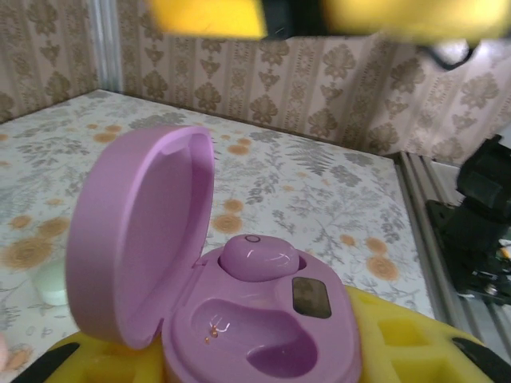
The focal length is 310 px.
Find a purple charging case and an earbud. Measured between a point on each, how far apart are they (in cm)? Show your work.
Purple charging case: pixel (140, 282), depth ≈ 6.4 cm
Earbud: pixel (251, 258), depth ≈ 7.5 cm
Gap across the image ≈ 2.3 cm
Depth gap = 7.5 − 6.4 = 1.1 cm
Total distance = √(gap across the image² + depth gap²) = √(2.3² + 1.1²) = 2.5 cm
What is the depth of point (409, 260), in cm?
40.1
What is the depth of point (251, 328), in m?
0.06
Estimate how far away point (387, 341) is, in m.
0.07
